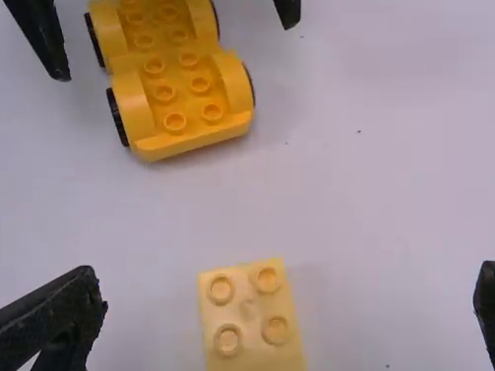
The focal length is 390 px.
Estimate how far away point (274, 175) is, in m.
0.18
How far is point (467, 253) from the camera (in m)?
0.18
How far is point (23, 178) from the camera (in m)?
0.16
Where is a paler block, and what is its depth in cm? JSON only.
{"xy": [252, 339], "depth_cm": 12.5}
